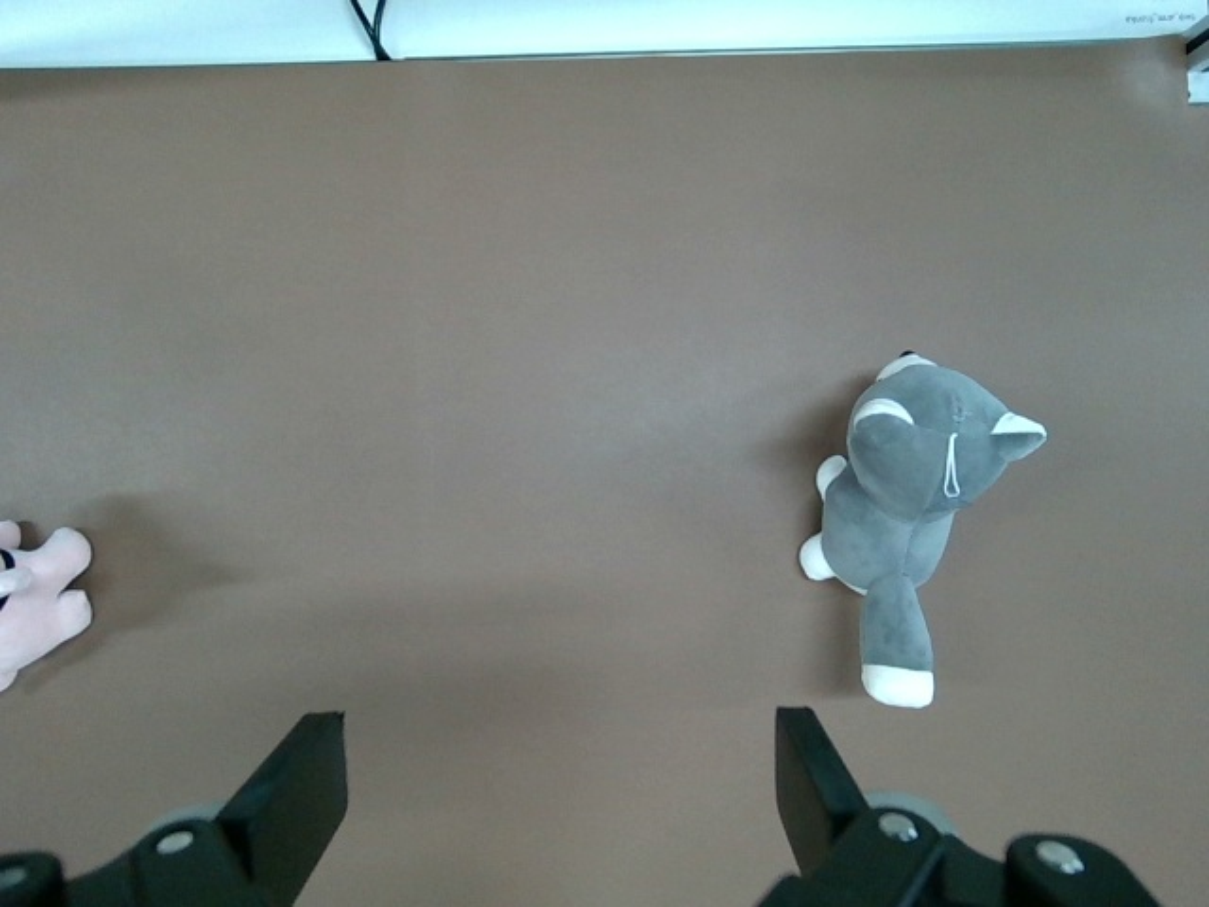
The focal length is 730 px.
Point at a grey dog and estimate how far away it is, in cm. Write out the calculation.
Location: (915, 520)
Endpoints: (859, 622), (966, 376)
Apparent span = sqrt((966 - 859)**2 + (622 - 376)**2) = 268 px
True span ~ 21.1 cm
Depth = focal length * true span / apparent span = 730 * 21.1 / 268 = 57.5 cm
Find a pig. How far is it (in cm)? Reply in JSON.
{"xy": [38, 605], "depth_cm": 58.8}
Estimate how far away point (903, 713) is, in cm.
65.8
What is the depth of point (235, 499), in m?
0.646
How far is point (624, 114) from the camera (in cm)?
66.9
